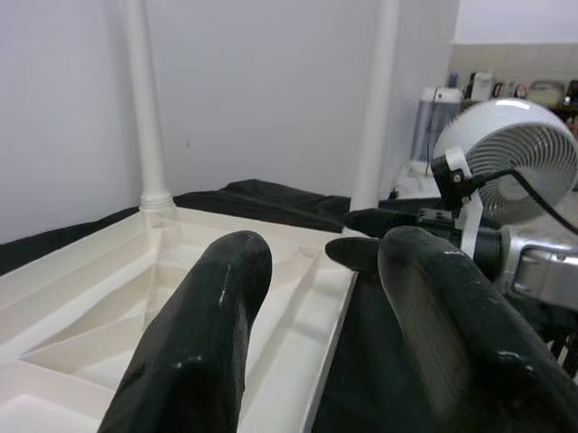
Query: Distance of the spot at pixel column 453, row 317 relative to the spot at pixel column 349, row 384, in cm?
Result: Approx. 27.5 cm.
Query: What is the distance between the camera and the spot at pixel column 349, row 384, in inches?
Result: Approx. 12.1 in.
